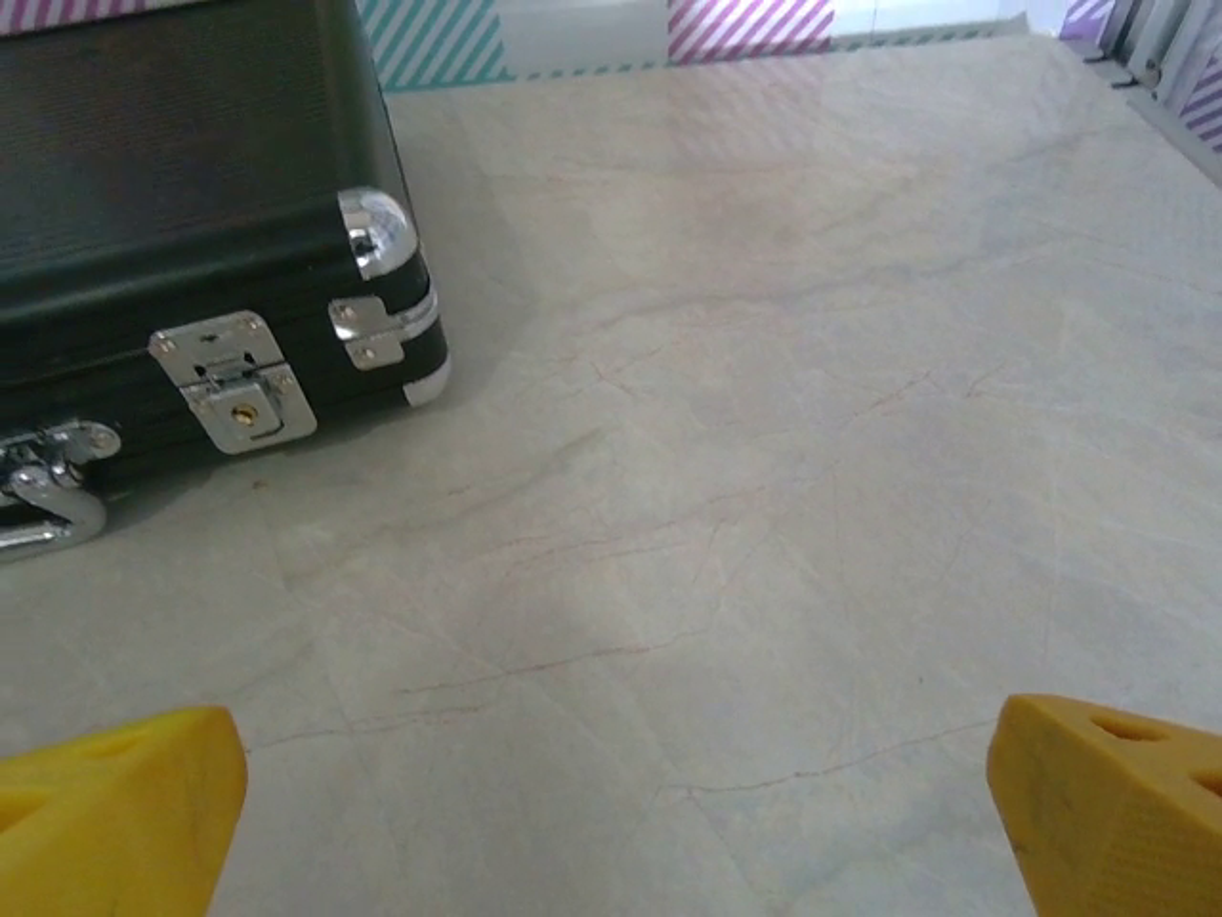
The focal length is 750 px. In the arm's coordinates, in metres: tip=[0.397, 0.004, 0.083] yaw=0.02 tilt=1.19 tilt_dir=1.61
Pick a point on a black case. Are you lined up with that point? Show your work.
Black case: pixel (214, 272)
Where the gripper would land if lowered vertically: (633, 885)
Gap right in the image ~ -0.091 m
Gap up in the image ~ 0.113 m
Image right, in the arm's axes = (cos(yaw), sin(yaw)) = (cos(0.02), sin(0.02)) = (1.000, 0.020)
Image up, in the arm's axes = (-sin(yaw), cos(yaw)) = (-0.020, 1.000)
Move = gap right * image right + gap up * image up = -0.091 * (1.000, 0.020) + 0.113 * (-0.020, 1.000) = (-0.093, 0.111) m
Goal = tip + move = (0.397, 0.004) + (-0.093, 0.111) = (0.304, 0.115) m
Distance to move = sqrt((-0.093)**2 + 0.111**2) = 0.145 m
Lined up (within 0.02 m)? 0.145 >= 0.02, so no
